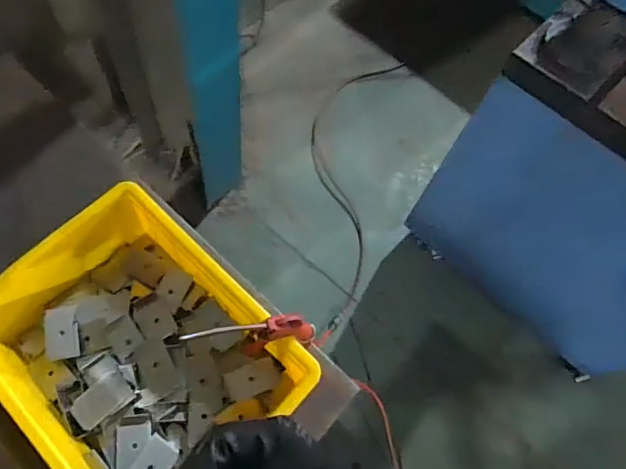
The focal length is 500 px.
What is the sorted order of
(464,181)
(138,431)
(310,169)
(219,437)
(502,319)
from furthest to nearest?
(310,169) → (502,319) → (464,181) → (138,431) → (219,437)

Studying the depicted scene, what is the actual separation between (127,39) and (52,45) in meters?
0.238

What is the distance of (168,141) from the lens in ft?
4.813

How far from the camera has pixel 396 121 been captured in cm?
165.0

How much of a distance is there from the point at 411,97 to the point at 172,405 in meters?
1.304

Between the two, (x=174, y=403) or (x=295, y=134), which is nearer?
(x=174, y=403)

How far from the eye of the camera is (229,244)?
153.0 centimetres

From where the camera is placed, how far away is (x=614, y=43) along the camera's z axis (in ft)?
2.653

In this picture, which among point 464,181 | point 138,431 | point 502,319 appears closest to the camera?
point 138,431

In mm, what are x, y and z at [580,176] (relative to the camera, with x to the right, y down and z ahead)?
(495, -111, 989)

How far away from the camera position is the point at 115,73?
1.307 metres

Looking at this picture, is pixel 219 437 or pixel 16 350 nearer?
pixel 219 437

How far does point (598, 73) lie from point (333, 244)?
0.873m

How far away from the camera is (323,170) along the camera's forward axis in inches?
63.42

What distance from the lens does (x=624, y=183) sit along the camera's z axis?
909 mm

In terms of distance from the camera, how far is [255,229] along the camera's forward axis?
1511 millimetres

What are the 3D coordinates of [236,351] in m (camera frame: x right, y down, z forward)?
(-0.099, 0.146, 0.626)

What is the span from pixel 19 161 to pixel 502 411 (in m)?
1.267

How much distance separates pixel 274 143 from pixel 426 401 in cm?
91.2

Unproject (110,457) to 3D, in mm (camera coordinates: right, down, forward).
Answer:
(-230, 250, 554)

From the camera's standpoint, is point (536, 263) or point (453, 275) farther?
point (453, 275)

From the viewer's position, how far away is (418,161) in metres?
1.650

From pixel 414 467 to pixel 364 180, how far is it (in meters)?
0.871
